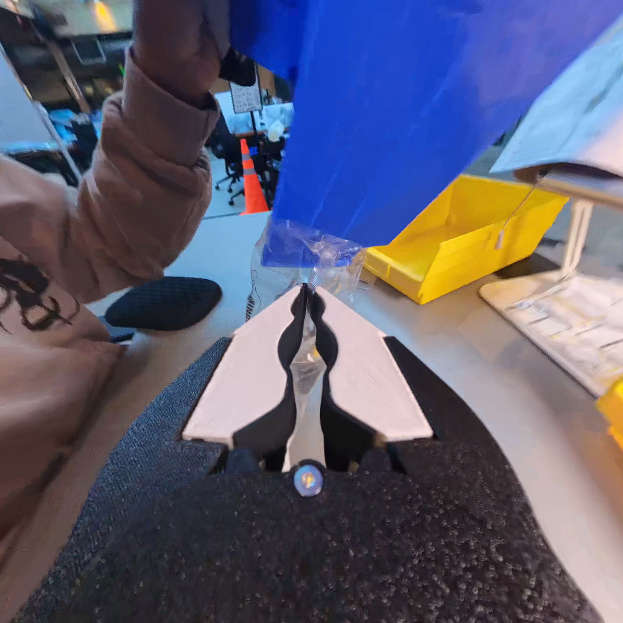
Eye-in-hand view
1. depth from camera for the point at 243,397
In cm, please. Leave out the unit.
7.3
2. Estimate how far the point at 577,450 lies from the point at 622,534 in the physical scene. In cm, please. Leave out the unit.
5.7
3. Guess how far the point at 180,418 is from the lens. In cm, please. Leave out the unit.
6.7
4. Estimate depth: the point at 621,407. In cm, please. Leave out the unit.
20.3
5. Is the point at 622,534 further away from the camera than the point at 407,234? Write 1 for yes and 0 for no.
0
6. From this vantage point, how far off is the point at 56,212 in cm? Leave out the unit.
29.8
7. Report the point-to-point distance between the point at 407,234 and the point at 243,397. In cm, please. Leave out the unit.
56.3
